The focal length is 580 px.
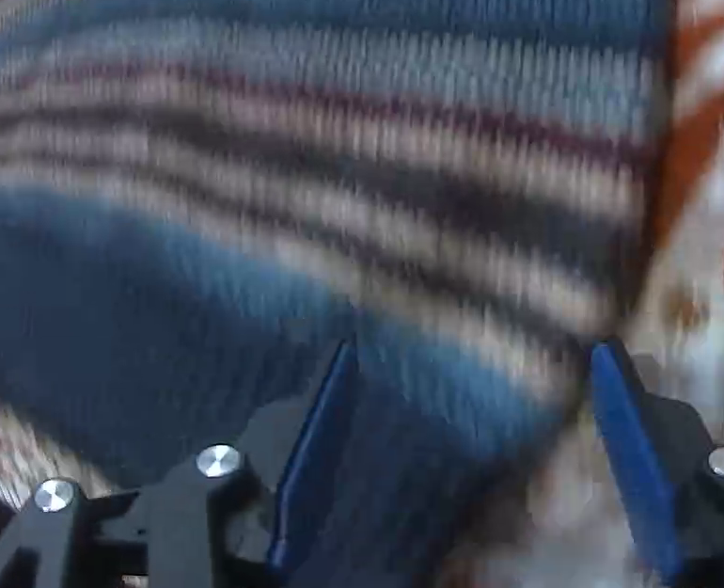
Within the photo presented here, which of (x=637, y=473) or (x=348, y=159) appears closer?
(x=637, y=473)

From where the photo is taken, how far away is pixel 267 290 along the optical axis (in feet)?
0.544

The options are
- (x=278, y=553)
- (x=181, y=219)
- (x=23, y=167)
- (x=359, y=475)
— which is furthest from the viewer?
(x=23, y=167)

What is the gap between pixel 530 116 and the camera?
12.9 cm

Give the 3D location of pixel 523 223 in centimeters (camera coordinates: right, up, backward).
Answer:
(3.7, 1.6, -13.0)

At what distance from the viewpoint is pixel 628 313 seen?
122mm

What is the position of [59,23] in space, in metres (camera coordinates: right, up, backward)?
(-0.156, 0.123, -0.235)

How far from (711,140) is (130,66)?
0.667 ft

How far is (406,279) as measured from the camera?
0.476 ft

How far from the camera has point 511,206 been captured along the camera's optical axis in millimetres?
131

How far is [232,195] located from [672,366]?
13.2 cm

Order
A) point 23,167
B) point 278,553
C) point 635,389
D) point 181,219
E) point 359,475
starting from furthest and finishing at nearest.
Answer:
point 23,167
point 181,219
point 359,475
point 635,389
point 278,553

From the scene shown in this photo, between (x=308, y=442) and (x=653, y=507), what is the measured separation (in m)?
0.054

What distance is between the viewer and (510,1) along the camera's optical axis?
0.131 m

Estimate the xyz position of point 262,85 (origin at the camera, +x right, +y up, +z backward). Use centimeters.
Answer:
(-3.3, 6.4, -17.2)

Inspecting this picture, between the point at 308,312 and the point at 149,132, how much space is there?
95 millimetres

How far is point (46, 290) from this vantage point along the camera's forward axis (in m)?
0.221

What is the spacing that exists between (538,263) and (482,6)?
0.228ft

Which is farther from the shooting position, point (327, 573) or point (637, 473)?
point (327, 573)

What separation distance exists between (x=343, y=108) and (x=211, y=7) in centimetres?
7.7

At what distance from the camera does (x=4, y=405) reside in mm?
237

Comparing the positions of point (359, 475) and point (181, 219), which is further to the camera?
point (181, 219)

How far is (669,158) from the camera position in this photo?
0.387 feet
